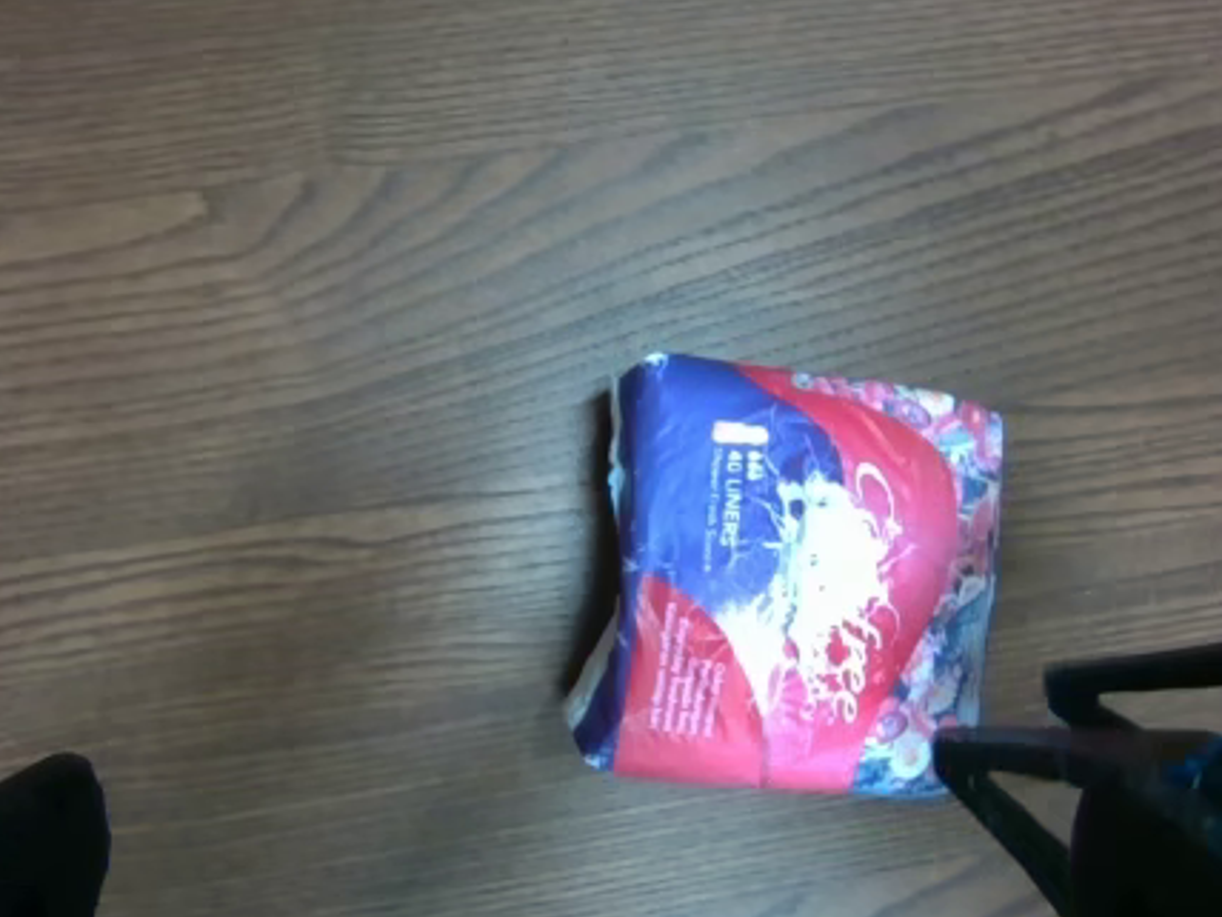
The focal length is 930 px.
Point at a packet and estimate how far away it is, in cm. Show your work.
Position in the image: (815, 581)
Opposite edges: (760, 786), (818, 376)
Apparent size = √((818 - 760)² + (786 - 376)²) = 414 px
Physical size ≈ 13.0 cm
Distance = focal length · physical size / apparent size = 930 · 13.0 / 414 = 29.2 cm
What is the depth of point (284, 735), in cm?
32.6
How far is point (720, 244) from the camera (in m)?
0.351
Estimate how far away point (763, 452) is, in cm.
28.6
